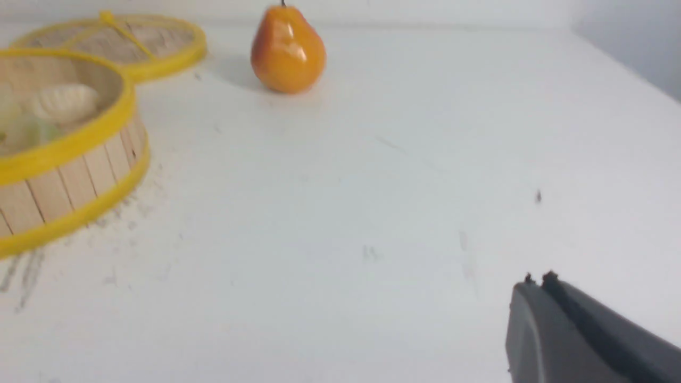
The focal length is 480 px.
Measured across, the pale dumpling at pixel (62, 104) comes to 3.1 centimetres.
